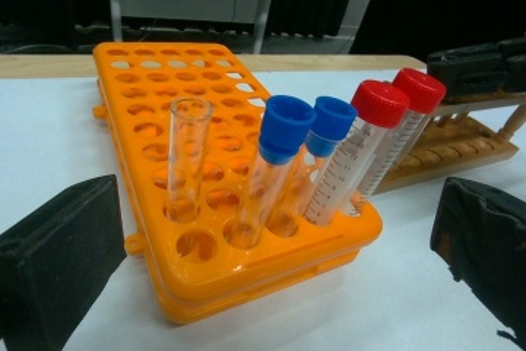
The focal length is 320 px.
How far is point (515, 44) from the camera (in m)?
0.213
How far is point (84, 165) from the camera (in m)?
0.230
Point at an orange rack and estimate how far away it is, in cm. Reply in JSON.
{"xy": [211, 275], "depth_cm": 13.3}
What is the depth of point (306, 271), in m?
0.175
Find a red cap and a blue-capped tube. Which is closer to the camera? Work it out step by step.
Red cap: at (421, 87), depth ≈ 12.7 cm
Blue-capped tube: at (288, 117), depth ≈ 10.6 cm
Comparison: 10.6 < 12.7
Closer: blue-capped tube
